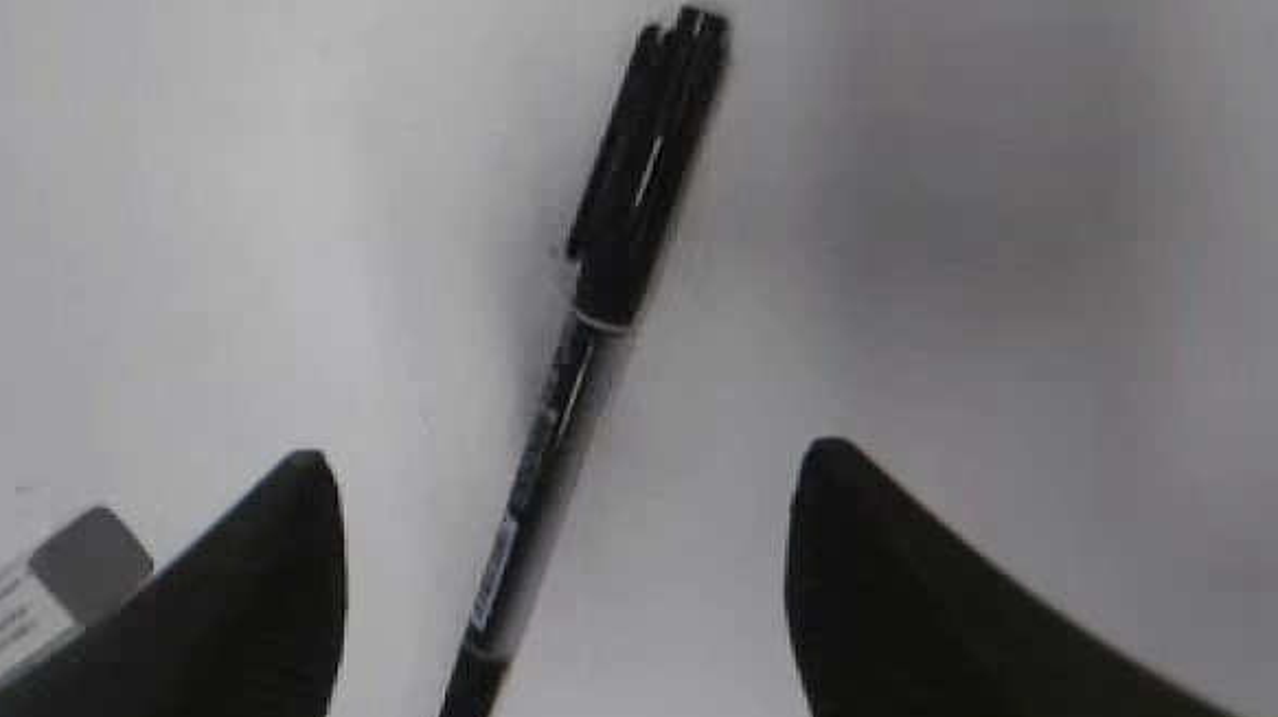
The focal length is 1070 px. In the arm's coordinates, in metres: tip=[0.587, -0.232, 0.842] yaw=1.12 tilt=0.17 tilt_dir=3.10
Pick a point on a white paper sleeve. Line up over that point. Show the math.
White paper sleeve: at (9, 615)
Going straight down, the gripper lands at: (586, 378)
Offset right in the picture ≈ -0.096 m
Offset up in the picture ≈ -0.041 m
Picture right, in the arm's axes = (cos(yaw), sin(yaw)) = (cos(1.12), sin(1.12)) = (0.436, 0.900)
Picture up, in the arm's axes = (-sin(yaw), cos(yaw)) = (-0.900, 0.436)
Move = offset right × picture right + offset up × picture up = -0.096 × (0.436, 0.900) + (-0.041) × (-0.900, 0.436) = (-0.005, -0.104) m
Target = tip + move = (0.587, -0.232) + (-0.005, -0.104) = (0.582, -0.336) m
Distance to move = √((-0.005)² + (-0.104)²) = 0.104 m
Lined up already (within 0.02 m)? 0.104 ≥ 0.02, so no
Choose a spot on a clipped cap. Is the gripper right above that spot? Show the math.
Clipped cap: at (639, 215)
Going straight down, the gripper lands at: (586, 378)
Offset right in the picture ≈ 0.007 m
Offset up in the picture ≈ 0.026 m
Picture right, in the arm's axes = (cos(yaw), sin(yaw)) = (cos(1.12), sin(1.12)) = (0.436, 0.900)
Picture up, in the arm's axes = (-sin(yaw), cos(yaw)) = (-0.900, 0.436)
Move = offset right × picture right + offset up × picture up = 0.007 × (0.436, 0.900) + 0.026 × (-0.900, 0.436) = (-0.020, 0.018) m
Target = tip + move = (0.587, -0.232) + (-0.020, 0.018) = (0.567, -0.214) m
Distance to move = √((-0.020)² + 0.018²) = 0.027 m
Lined up (within 0.02 m)? 0.027 ≥ 0.02, so no
